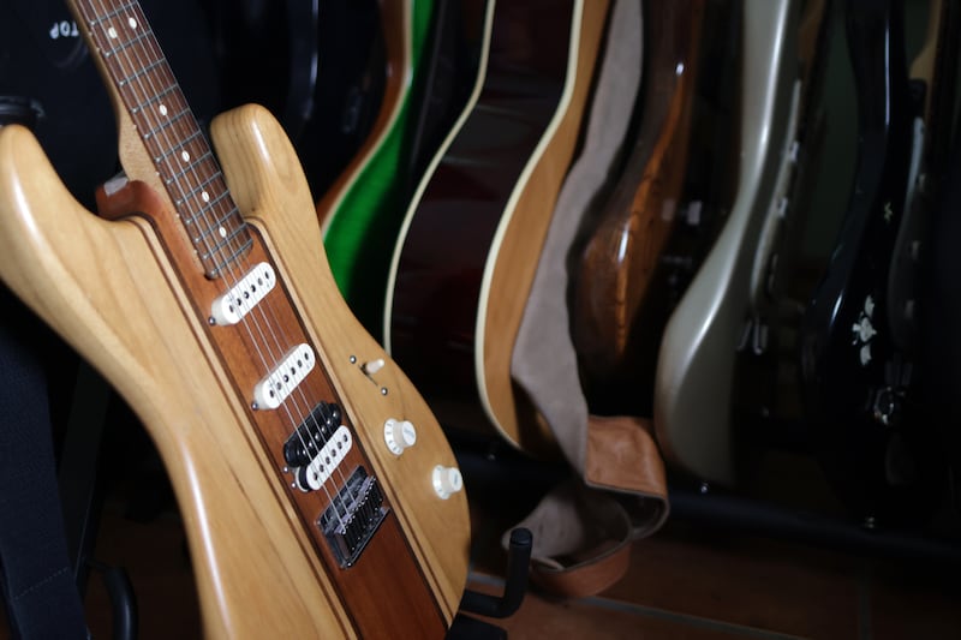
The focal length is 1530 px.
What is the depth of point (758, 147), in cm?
150.9
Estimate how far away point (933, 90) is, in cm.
154.3
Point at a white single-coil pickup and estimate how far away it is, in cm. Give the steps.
Position in the image: (285, 377)
Endpoints: (257, 407), (311, 350)
Span in pixels = sqrt((311 - 257)^2 + (407 - 350)^2) = 79 px
True span ≈ 6.2 cm
Depth = focal length * true span / span in pixels = 1530 * 6.2 / 79 = 120.1 cm
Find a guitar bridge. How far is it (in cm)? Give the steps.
Position in the image: (353, 516)
Endpoints: (340, 566), (366, 473)
Span in pixels = sqrt((366 - 340)^2 + (566 - 473)^2) = 97 px
True span ≈ 7.9 cm
Depth = focal length * true span / span in pixels = 1530 * 7.9 / 97 = 124.6 cm
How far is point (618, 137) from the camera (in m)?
1.59
